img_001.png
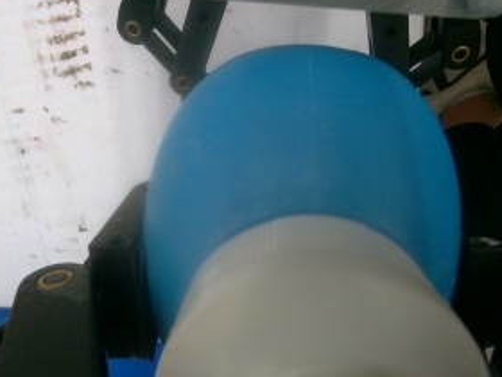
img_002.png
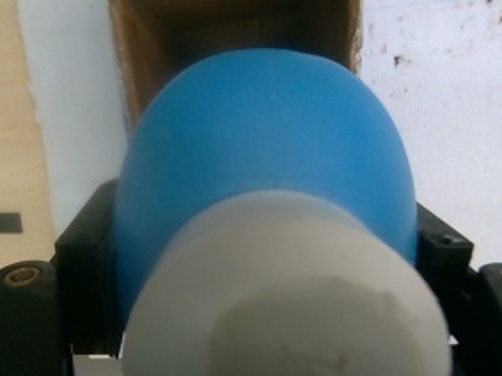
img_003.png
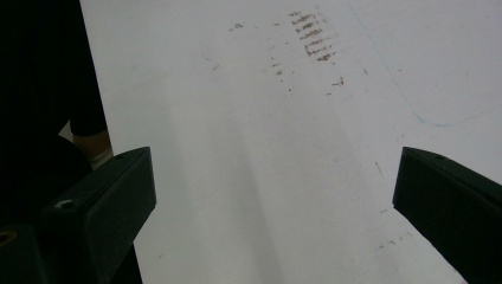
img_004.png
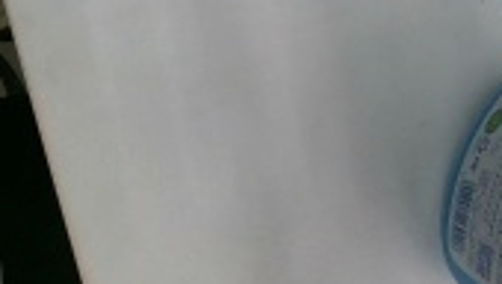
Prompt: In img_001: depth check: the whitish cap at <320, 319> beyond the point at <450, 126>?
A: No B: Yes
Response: A: No

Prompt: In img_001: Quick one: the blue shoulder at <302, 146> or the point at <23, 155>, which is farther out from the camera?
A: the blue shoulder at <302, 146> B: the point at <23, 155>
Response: B: the point at <23, 155>

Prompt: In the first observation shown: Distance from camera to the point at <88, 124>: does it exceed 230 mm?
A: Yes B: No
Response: A: Yes

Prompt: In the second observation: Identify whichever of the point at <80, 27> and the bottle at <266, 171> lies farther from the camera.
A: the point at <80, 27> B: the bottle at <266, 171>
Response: A: the point at <80, 27>

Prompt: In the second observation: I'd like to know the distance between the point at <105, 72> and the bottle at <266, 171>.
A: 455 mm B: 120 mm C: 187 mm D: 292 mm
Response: D: 292 mm

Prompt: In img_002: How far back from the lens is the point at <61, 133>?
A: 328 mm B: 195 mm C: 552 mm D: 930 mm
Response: A: 328 mm

